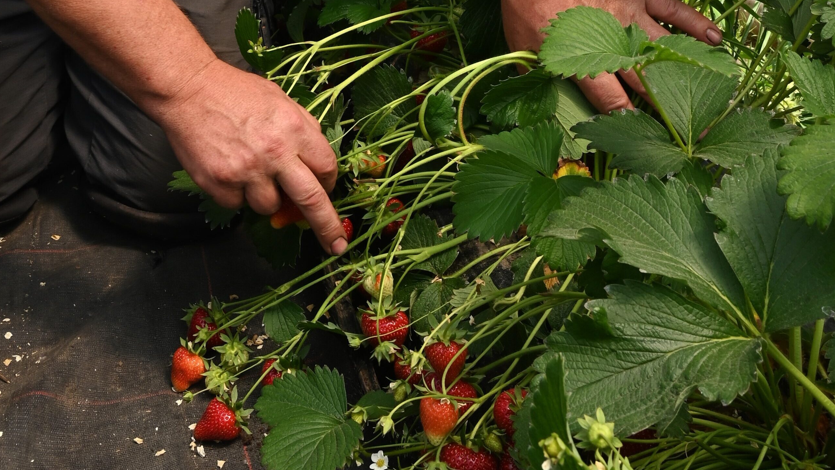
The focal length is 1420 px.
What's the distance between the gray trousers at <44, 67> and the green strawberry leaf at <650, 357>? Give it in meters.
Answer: 0.910 m
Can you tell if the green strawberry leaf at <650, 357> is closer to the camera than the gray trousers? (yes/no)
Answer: yes
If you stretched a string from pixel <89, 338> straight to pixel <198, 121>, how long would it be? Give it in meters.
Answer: 0.306 m
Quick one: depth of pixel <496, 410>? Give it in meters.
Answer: 0.960 m
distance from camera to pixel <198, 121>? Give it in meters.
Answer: 1.061 m
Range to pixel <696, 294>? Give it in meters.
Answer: 0.767 m
